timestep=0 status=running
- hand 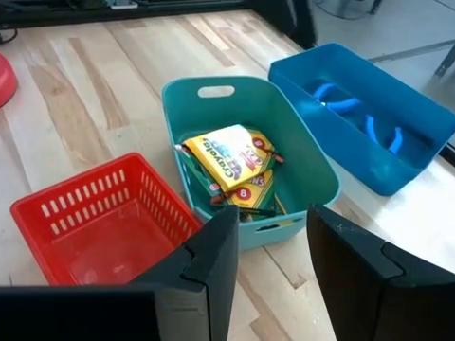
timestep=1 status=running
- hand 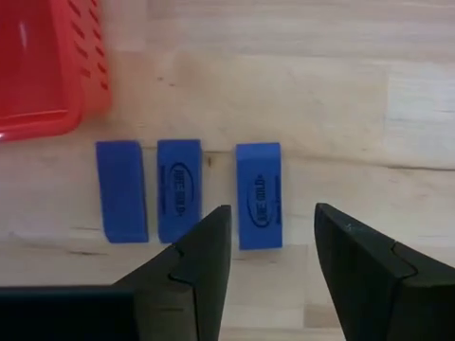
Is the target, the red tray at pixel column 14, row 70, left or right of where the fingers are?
left

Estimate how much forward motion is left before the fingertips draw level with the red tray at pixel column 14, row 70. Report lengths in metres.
0.054

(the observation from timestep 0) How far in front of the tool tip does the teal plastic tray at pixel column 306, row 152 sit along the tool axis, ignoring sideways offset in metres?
0.244

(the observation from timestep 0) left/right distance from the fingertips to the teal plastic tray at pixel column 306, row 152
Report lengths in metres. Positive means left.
-0.054

